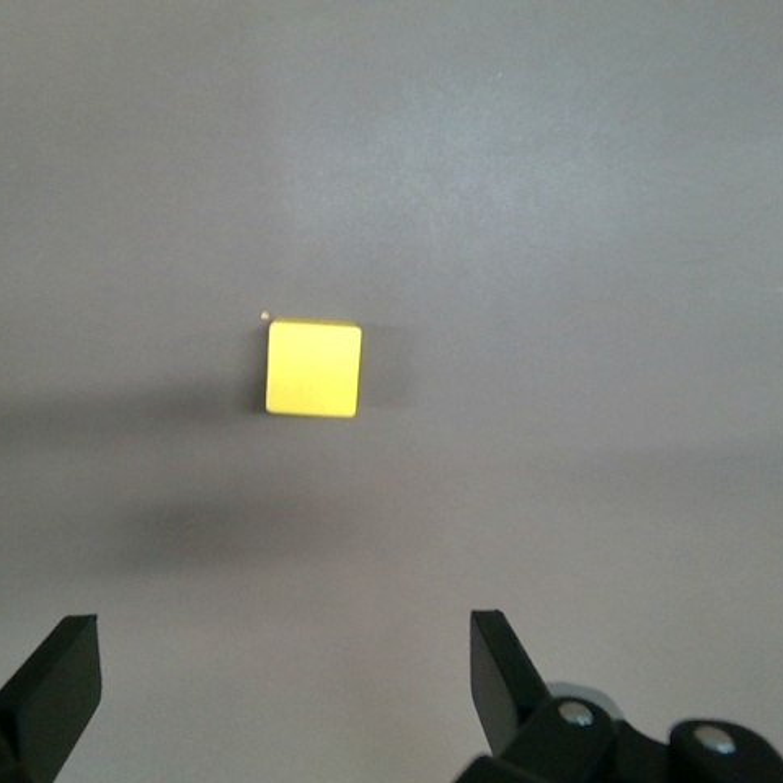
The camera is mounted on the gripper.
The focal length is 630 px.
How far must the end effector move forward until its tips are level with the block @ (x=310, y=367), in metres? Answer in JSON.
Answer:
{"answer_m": 0.168}
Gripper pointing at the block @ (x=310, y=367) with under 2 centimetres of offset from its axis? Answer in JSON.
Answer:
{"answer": false}
